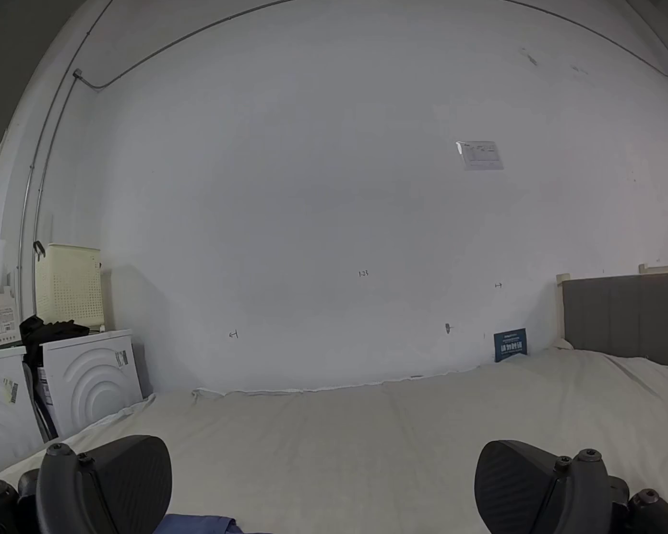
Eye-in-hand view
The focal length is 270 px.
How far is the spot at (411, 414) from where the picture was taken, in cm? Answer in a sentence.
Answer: The estimated depth of the spot at (411, 414) from the camera is 67.1 cm.
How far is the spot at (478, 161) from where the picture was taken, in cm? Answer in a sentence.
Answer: The estimated depth of the spot at (478, 161) from the camera is 117.3 cm.
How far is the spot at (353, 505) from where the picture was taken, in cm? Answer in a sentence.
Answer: The estimated depth of the spot at (353, 505) from the camera is 33.3 cm.
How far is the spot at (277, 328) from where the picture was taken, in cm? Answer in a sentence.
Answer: The estimated depth of the spot at (277, 328) from the camera is 119.3 cm.
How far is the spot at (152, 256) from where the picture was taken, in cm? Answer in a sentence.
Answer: The estimated depth of the spot at (152, 256) from the camera is 132.8 cm.
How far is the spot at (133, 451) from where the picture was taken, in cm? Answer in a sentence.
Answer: The estimated depth of the spot at (133, 451) from the camera is 5.3 cm.
